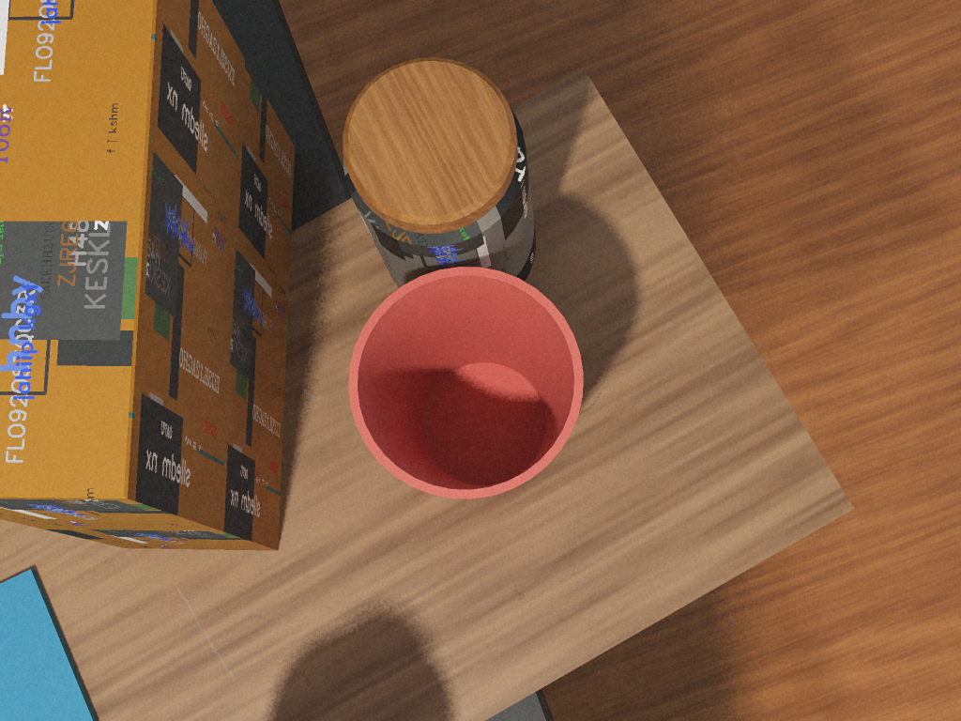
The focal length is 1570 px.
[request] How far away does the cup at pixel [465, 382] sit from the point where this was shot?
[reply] ~62.7 cm
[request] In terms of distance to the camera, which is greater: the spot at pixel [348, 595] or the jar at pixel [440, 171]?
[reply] the spot at pixel [348, 595]
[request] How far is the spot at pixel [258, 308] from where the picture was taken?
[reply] ~58.3 cm
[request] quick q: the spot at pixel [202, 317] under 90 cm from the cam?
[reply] yep
